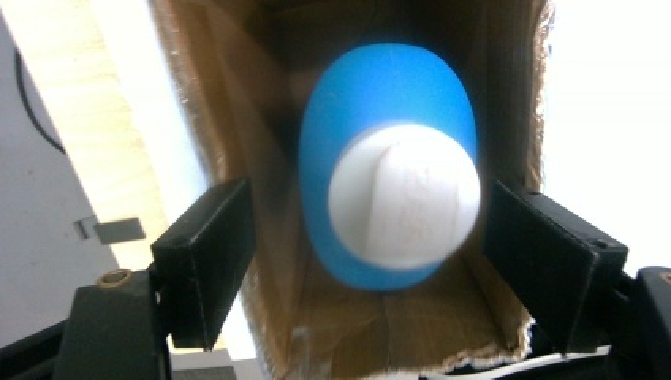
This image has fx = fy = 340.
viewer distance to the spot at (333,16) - 0.238 metres.
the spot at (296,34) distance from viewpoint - 0.242 metres.
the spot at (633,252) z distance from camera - 0.287 metres.
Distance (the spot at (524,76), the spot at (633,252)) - 0.290 metres.
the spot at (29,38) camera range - 0.264 metres.
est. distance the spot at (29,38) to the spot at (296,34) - 0.211 metres.
